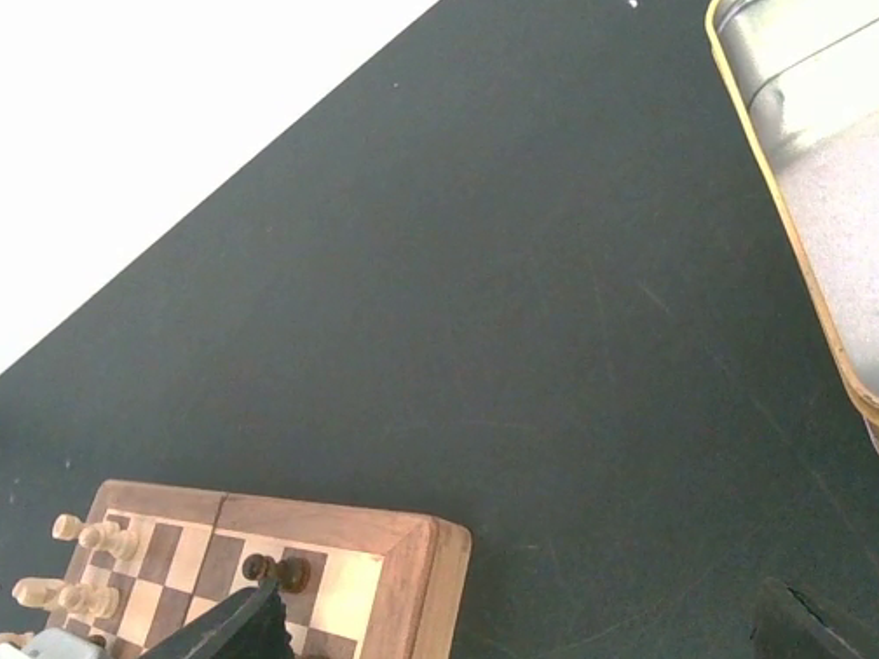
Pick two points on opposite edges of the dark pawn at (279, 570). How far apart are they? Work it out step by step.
True size: about 2.7 cm
Edge pixels: (245, 562), (307, 578)
Size in the image = sqrt((307 - 245)^2 + (578 - 562)^2) = 64 px
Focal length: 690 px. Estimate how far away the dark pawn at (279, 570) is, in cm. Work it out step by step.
Depth = focal length * true size / size in the image = 690 * 2.7 / 64 = 29.1 cm
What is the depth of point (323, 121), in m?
0.509
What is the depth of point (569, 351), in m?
0.293
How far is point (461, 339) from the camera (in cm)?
33.3
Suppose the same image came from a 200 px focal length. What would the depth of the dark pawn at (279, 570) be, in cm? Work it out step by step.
Depth = focal length * true size / size in the image = 200 * 2.7 / 64 = 8.4 cm
